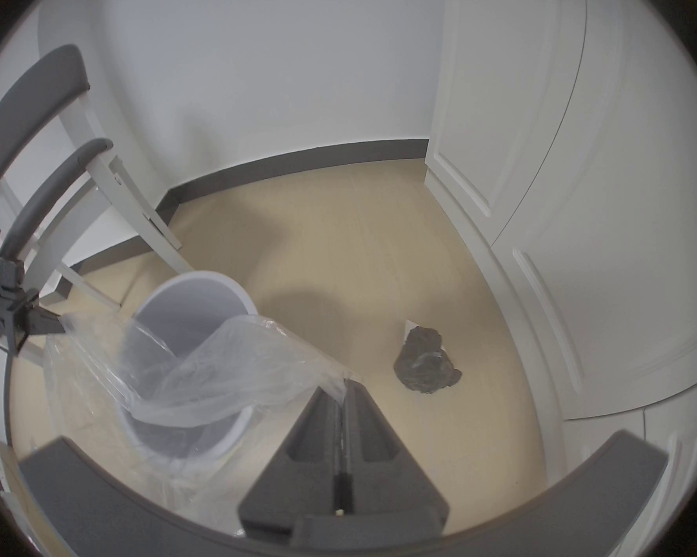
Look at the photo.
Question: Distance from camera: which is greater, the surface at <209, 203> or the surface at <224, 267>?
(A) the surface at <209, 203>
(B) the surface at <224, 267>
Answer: (A) the surface at <209, 203>

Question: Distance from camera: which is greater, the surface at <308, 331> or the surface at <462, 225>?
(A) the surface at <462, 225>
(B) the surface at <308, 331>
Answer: (A) the surface at <462, 225>

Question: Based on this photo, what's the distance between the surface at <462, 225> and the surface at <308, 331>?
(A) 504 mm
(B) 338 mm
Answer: (A) 504 mm

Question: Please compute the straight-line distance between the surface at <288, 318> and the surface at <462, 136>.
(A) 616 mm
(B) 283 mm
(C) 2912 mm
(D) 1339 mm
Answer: (A) 616 mm

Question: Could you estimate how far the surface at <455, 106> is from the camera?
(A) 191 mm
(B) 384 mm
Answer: (B) 384 mm

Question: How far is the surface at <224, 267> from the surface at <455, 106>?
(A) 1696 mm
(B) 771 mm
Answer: (B) 771 mm

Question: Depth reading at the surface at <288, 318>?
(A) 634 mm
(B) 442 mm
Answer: (B) 442 mm

